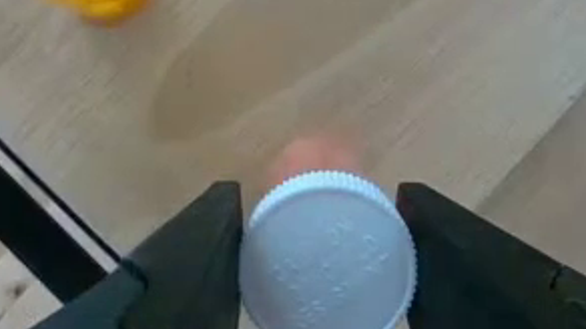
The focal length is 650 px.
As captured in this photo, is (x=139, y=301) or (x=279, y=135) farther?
(x=279, y=135)

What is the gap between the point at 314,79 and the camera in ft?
0.527

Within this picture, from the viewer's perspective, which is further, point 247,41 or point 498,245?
point 247,41

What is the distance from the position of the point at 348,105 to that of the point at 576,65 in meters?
0.056

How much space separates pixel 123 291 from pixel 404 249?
42mm

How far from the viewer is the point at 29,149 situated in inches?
6.52

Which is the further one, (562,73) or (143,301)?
(562,73)

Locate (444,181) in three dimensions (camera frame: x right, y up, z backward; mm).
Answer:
(37, -4, -162)

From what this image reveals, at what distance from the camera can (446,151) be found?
0.529 feet

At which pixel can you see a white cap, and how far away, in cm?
(324, 261), 9.4 cm

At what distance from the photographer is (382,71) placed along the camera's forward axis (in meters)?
0.160

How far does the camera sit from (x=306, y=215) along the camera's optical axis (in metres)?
0.093

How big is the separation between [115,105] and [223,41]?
0.032m

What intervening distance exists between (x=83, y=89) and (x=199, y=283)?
0.107 metres

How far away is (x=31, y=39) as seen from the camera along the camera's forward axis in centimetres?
16.3

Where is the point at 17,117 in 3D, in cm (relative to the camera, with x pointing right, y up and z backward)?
(-7.1, 1.2, -16.5)

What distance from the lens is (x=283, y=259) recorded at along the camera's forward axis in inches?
3.69

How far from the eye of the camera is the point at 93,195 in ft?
0.546
